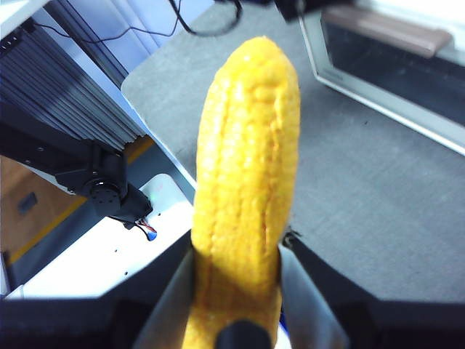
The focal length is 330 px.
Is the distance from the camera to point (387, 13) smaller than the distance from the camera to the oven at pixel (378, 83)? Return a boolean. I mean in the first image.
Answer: True
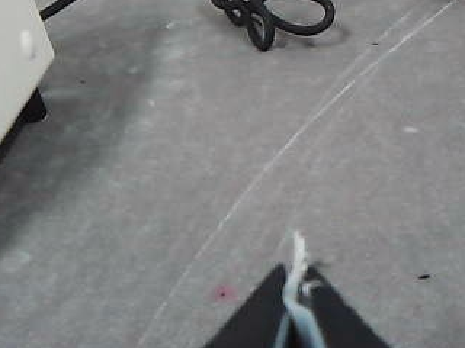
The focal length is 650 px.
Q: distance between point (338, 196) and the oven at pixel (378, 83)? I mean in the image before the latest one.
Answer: Straight line: 184 millimetres.
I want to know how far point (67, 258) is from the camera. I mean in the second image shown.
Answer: The depth is 337 millimetres.
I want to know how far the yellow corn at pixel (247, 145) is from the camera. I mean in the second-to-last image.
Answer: I'd say 107 millimetres.
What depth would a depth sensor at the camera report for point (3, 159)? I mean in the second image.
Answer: It's 433 millimetres away.
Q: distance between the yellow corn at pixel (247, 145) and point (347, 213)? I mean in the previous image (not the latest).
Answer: About 370 millimetres, straight-line.
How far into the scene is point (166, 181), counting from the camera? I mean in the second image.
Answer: About 377 millimetres.
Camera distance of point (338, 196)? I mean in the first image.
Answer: It's roughly 459 millimetres from the lens.
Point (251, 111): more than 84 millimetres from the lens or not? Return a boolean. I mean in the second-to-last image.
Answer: True
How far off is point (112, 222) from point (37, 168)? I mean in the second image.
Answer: Estimated: 87 millimetres.
